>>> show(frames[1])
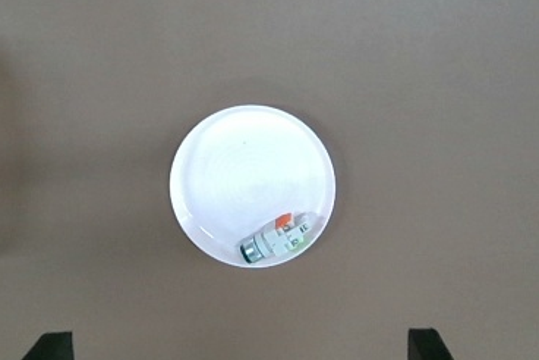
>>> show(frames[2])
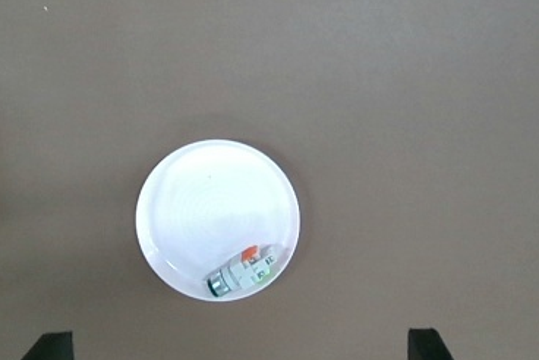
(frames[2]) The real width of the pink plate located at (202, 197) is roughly 18cm.
